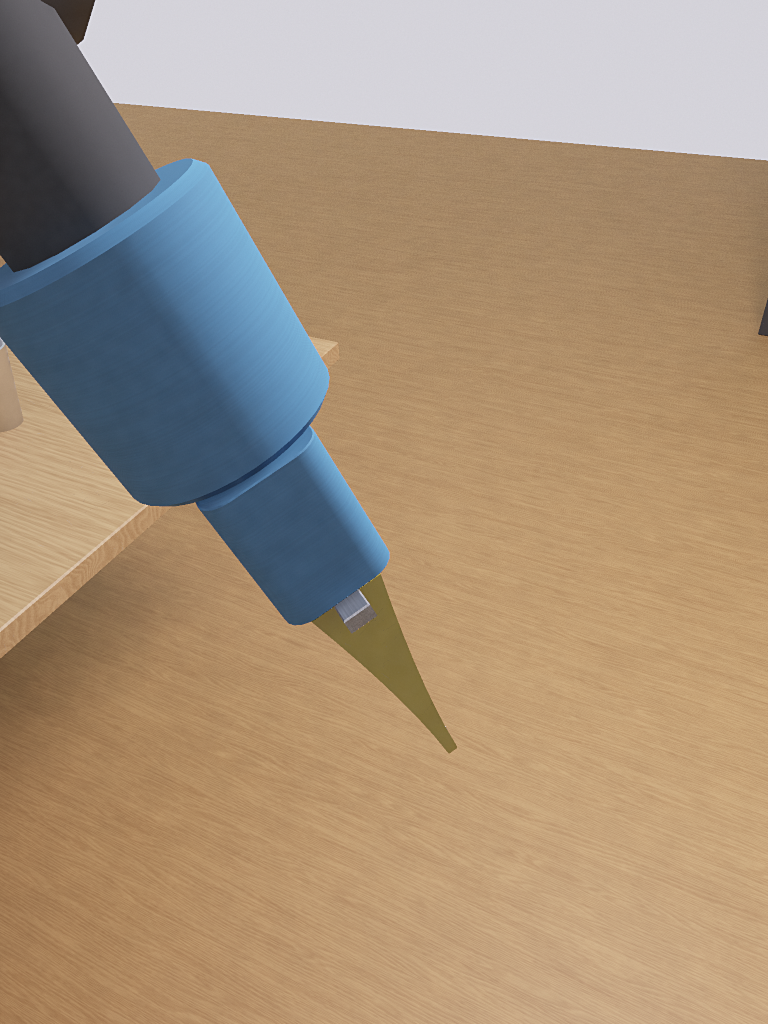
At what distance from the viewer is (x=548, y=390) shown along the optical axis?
97.61 inches

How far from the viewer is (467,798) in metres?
1.392

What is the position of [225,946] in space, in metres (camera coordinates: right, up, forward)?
(-0.237, -0.649, 1.210)

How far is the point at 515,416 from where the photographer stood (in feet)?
7.764

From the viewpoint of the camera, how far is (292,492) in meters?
0.232

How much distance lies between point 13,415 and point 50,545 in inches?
10.53

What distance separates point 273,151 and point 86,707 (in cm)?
407.7

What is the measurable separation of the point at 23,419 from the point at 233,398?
0.950m

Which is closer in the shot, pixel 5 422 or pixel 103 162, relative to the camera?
pixel 103 162

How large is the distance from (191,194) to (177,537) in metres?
1.835

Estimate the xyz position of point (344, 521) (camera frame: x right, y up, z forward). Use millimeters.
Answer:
(-12, -3, 243)

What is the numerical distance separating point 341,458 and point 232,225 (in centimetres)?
200.9

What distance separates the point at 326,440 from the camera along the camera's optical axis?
90.38 inches

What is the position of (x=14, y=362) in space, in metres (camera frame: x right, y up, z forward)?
(-0.542, 0.219, 1.187)

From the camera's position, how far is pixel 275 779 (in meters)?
1.433

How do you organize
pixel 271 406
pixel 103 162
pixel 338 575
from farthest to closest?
pixel 338 575 > pixel 271 406 > pixel 103 162

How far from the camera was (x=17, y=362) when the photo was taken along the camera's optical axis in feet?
3.894

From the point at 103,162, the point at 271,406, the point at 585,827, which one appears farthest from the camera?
the point at 585,827

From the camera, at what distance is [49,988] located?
1.171 m

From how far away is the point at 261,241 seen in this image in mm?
3588

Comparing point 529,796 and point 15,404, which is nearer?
point 15,404

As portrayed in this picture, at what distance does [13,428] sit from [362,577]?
0.925 m

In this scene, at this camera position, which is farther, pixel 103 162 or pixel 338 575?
pixel 338 575
